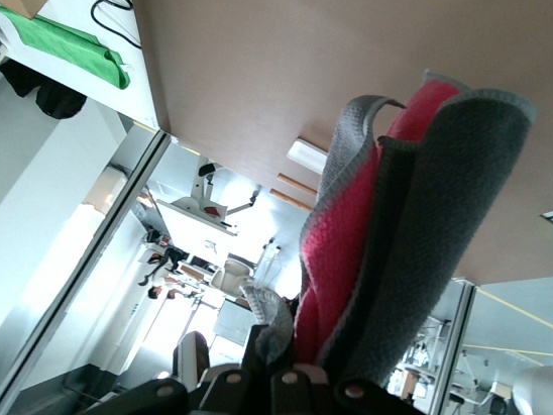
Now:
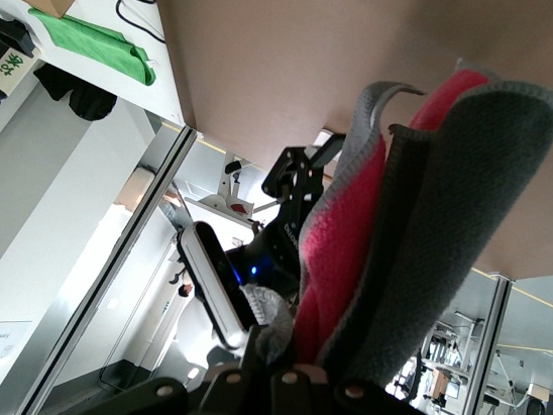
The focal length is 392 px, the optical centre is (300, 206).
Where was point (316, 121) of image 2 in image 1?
[291, 130]
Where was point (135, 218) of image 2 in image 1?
[109, 220]
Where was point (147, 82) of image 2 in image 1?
[121, 85]
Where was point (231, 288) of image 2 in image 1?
moved
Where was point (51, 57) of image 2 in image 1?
[19, 55]
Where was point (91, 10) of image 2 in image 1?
[63, 12]
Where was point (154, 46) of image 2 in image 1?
[130, 51]
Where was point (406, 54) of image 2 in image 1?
[378, 72]
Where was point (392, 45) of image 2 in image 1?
[365, 64]
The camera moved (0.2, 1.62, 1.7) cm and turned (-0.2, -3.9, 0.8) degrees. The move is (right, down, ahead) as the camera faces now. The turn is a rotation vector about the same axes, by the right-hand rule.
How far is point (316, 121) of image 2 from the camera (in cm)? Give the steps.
In image 1: (291, 130)
Lens distortion: small
With the camera's turn undone = (291, 130) rotated by (0.2, 3.9, -0.8) degrees = (317, 128)
Shift in y = 128 − 121 = 7 px, too small to triangulate
Depth ≈ 92.4 cm
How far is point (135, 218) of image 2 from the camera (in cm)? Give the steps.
In image 1: (109, 220)
Lens distortion: small
With the camera's turn undone = (109, 220) rotated by (0.2, 3.9, -0.8) degrees = (141, 221)
Shift in x = 141 − 135 = 6 px, too small to triangulate
Depth ≈ 118.1 cm
